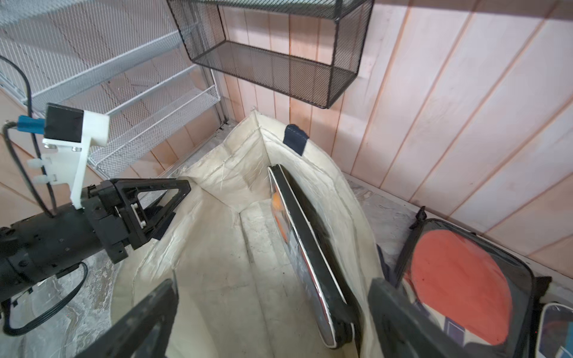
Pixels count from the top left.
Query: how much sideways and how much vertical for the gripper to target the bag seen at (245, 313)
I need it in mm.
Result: 55 left and 263 down
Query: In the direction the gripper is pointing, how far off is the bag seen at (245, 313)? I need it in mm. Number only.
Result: 148
